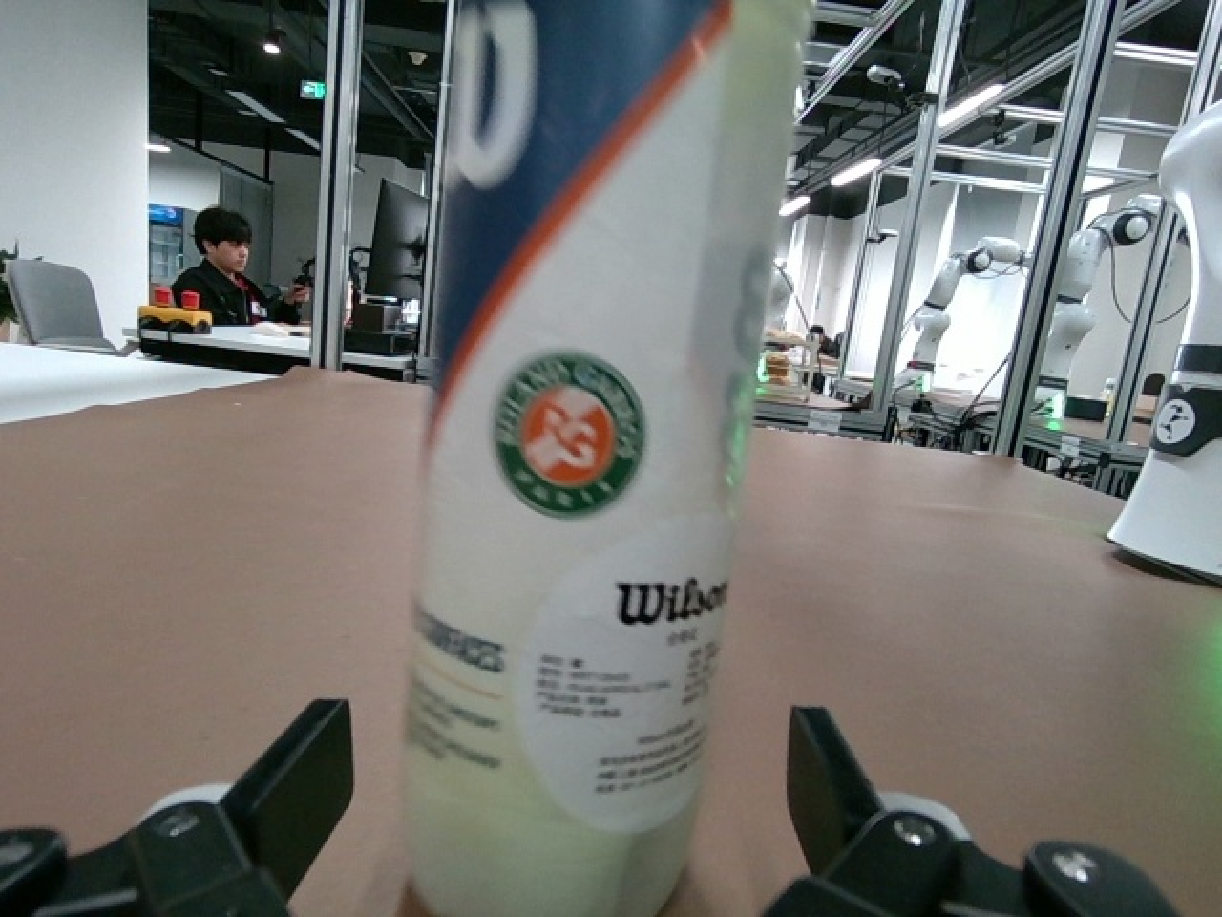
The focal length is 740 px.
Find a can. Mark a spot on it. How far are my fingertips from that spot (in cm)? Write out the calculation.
Where the fingertips would meet: at (570, 746), depth ≈ 16.4 cm
Can: at (621, 128), depth ≈ 12.7 cm
Forward = object depth − fingertip depth = 12.7 − 16.4 = -3.7 cm
Right of the fingertips ≈ 1.1 cm
Down from the fingertips ≈ -12.0 cm
Straight-line distance = √(forward² + right² + down²) = √((-3.7)² + 1.1² + (-12.0)²) = 12.6 cm
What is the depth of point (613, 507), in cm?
14.2
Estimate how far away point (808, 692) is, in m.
0.318
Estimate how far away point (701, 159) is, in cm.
13.1
